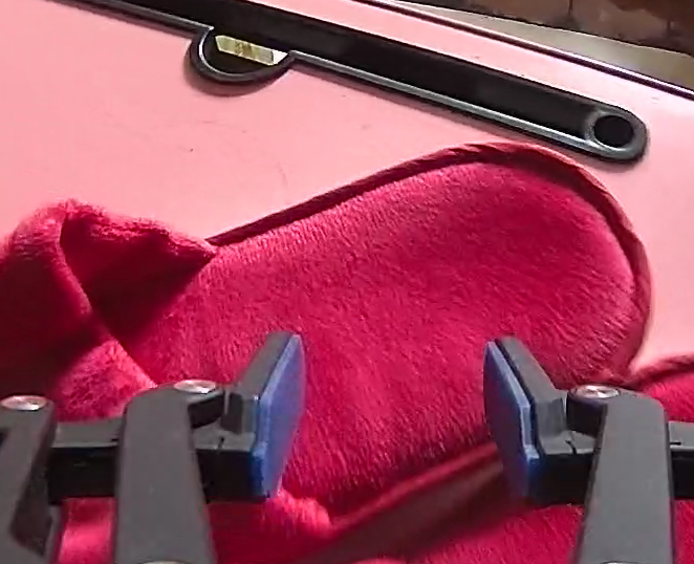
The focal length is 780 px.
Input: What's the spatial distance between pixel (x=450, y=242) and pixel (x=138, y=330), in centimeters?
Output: 8.1 centimeters.
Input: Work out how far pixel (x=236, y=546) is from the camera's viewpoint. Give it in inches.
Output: 5.7 inches.
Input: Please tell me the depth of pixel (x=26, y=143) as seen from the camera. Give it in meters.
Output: 0.260 meters.
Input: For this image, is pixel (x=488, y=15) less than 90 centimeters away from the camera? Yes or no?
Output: Yes.
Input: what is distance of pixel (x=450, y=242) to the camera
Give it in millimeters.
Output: 197 millimeters.
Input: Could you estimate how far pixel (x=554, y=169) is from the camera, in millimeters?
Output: 205 millimeters.
